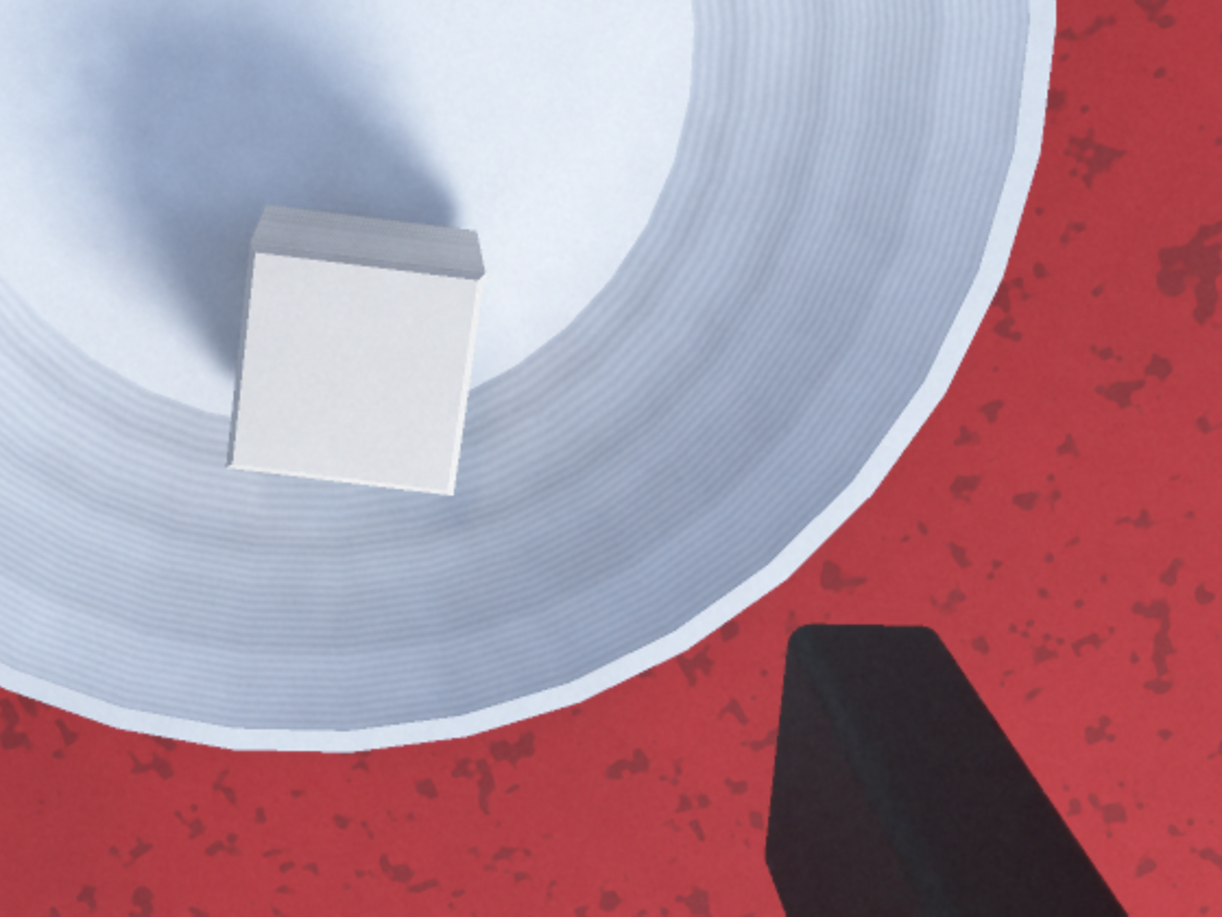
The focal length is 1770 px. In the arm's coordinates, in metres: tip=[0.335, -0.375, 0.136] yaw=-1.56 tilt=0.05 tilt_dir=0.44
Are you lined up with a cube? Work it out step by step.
Cube: pixel (356, 350)
Where the gripper would land: (282, 437)
Error right in the image ≈ 0.008 m
Error up in the image ≈ 0.011 m
Image right, in the arm's axes = (cos(yaw), sin(yaw)) = (cos(-1.56), sin(-1.56)) = (0.011, -1.000)
Image up, in the arm's axes = (-sin(yaw), cos(yaw)) = (1.000, 0.011)
Move = error right · image right + error up · image up = 0.008 · (0.011, -1.000) + 0.011 · (1.000, 0.011) = (0.011, -0.008) m
New position = tip + move = (0.335, -0.375) + (0.011, -0.008) = (0.346, -0.383) m
Length of the move = √(0.011² + (-0.008)²) = 0.014 m
Lined up (within 0.02 m)? 0.014 < 0.02, so yes
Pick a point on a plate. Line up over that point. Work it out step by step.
Plate: pixel (86, 151)
Where the gripper would land: (282, 437)
Error right in the image ≈ -0.028 m
Error up in the image ≈ 0.029 m
Image right, in the arm's axes = (cos(yaw), sin(yaw)) = (cos(-1.56), sin(-1.56)) = (0.011, -1.000)
Image up, in the arm's axes = (-sin(yaw), cos(yaw)) = (1.000, 0.011)
Move = error right · image right + error up · image up = -0.028 · (0.011, -1.000) + 0.029 · (1.000, 0.011) = (0.029, 0.028) m
New position = tip + move = (0.335, -0.375) + (0.029, 0.028) = (0.364, -0.347) m
Length of the move = √(0.029² + 0.028²) = 0.040 m
Lined up before the move (within 0.02 m)? 0.040 ≥ 0.02, so no
